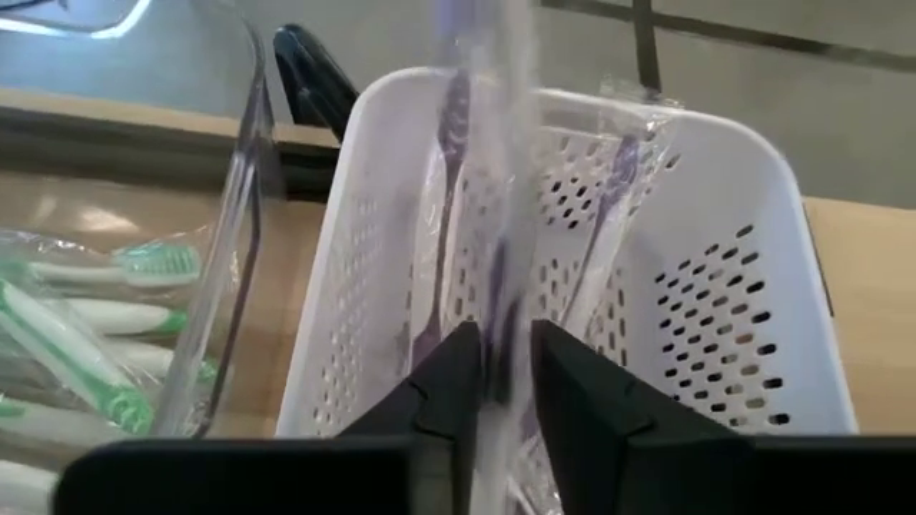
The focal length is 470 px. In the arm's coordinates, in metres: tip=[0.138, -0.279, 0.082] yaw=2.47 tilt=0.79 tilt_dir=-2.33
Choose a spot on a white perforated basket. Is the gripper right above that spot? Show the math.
White perforated basket: at (713, 322)
Where the gripper would land: (512, 336)
Offset right in the picture ≈ 0.091 m
Offset up in the picture ≈ 0.024 m
Picture right, in the arm's axes = (cos(yaw), sin(yaw)) = (cos(2.47), sin(2.47)) = (-0.783, 0.622)
Picture up, in the arm's axes = (-sin(yaw), cos(yaw)) = (-0.622, -0.783)
Move = offset right × picture right + offset up × picture up = 0.091 × (-0.783, 0.622) + 0.024 × (-0.622, -0.783) = (-0.086, 0.038) m
Goal = tip + move = (0.138, -0.279) + (-0.086, 0.038) = (0.052, -0.241) m
Length of the move = √((-0.086)² + 0.038²) = 0.094 m
Lined up (within 0.02 m)? 0.094 ≥ 0.02, so no
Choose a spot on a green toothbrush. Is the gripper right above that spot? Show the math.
Green toothbrush: at (62, 348)
Where the gripper would land: (512, 336)
Offset right in the picture ≈ -0.144 m
Offset up in the picture ≈ 0.008 m, ignoring height (the point only appears below the landing spot because of the viewpoint)
Picture right, in the arm's axes = (cos(yaw), sin(yaw)) = (cos(2.47), sin(2.47)) = (-0.783, 0.622)
Picture up, in the arm's axes = (-sin(yaw), cos(yaw)) = (-0.622, -0.783)
Move = offset right × picture right + offset up × picture up = -0.144 × (-0.783, 0.622) + 0.008 × (-0.622, -0.783) = (0.108, -0.096) m
Goal = tip + move = (0.138, -0.279) + (0.108, -0.096) = (0.246, -0.375) m
Length of the move = √(0.108² + (-0.096)²) = 0.144 m
Lined up (within 0.02 m)? 0.144 ≥ 0.02, so no
